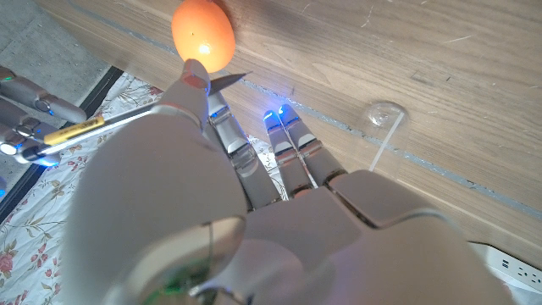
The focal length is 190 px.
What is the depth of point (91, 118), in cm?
65.9
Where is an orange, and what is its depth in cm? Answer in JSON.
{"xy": [201, 30], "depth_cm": 21.1}
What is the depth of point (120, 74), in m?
0.702
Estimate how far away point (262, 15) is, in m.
0.220
